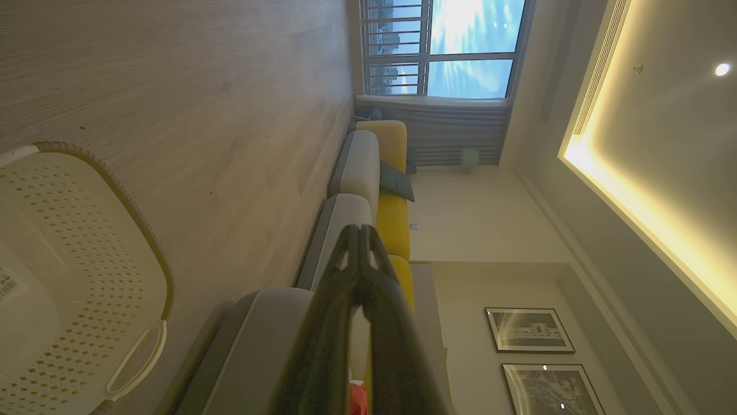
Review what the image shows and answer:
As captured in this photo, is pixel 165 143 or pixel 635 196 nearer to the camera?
pixel 165 143

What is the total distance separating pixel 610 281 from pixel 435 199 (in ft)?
6.130

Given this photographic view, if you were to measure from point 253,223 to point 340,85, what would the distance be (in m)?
2.130

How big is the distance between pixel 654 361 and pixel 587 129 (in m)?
2.340

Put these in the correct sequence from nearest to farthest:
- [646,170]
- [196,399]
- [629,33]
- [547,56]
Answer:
[196,399] < [646,170] < [629,33] < [547,56]

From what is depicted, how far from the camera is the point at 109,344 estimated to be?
385 mm

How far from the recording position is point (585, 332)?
235.2cm

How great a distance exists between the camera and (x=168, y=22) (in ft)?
2.050

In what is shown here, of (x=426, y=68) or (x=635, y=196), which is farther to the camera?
(x=426, y=68)

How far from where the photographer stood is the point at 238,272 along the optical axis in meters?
0.925

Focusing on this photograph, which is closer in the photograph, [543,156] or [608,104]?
[608,104]

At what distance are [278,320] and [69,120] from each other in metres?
0.590

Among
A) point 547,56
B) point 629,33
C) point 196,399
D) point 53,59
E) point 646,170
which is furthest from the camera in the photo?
point 547,56

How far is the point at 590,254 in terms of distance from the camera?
2.672 meters

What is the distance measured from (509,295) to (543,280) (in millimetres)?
414

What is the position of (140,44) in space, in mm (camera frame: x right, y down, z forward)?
(-457, -314, 553)

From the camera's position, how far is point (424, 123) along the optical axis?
3908 millimetres

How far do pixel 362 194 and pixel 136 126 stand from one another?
1.678 meters

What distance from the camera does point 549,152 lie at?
348.0cm

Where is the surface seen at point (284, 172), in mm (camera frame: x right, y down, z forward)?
(-383, -126, 1322)

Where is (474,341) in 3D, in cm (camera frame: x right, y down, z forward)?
(91.7, 120.8, 235.0)

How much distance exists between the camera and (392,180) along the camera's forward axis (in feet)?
10.093

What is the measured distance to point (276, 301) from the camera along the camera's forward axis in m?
0.780
